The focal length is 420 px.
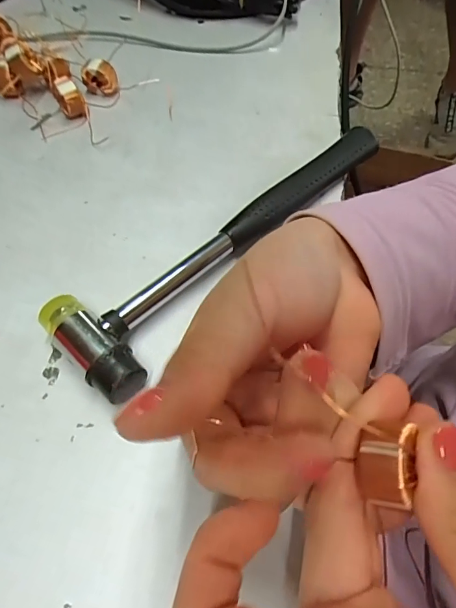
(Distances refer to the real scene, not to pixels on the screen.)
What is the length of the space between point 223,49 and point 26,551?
377mm

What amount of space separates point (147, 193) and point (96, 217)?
0.122 ft

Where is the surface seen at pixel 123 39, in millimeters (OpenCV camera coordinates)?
(-91, -228, 361)

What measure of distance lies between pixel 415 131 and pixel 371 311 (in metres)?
1.49

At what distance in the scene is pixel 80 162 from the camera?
0.947 ft

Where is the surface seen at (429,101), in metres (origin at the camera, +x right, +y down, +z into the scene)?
(0.714, -0.719, 1.488)

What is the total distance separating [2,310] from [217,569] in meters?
0.18

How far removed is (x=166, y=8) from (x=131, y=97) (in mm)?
135

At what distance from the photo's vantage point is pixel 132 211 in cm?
26.9

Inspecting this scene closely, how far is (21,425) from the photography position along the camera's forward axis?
0.20 m

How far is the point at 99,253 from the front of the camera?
24.9cm

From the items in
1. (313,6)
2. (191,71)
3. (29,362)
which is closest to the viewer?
(29,362)

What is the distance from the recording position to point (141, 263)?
0.808 feet

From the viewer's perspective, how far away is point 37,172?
0.29 m

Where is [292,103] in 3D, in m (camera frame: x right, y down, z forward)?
(0.050, -0.156, 0.326)

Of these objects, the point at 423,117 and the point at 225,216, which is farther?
the point at 423,117

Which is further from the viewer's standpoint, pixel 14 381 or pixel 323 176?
pixel 323 176

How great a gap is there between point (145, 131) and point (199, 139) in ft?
0.14

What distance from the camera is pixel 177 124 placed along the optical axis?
31.2cm

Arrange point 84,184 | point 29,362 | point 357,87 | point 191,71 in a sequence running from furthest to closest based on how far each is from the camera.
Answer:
point 357,87
point 191,71
point 84,184
point 29,362

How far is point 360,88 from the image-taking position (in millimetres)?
1440

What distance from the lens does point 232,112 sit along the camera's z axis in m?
0.32

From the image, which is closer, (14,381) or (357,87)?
(14,381)
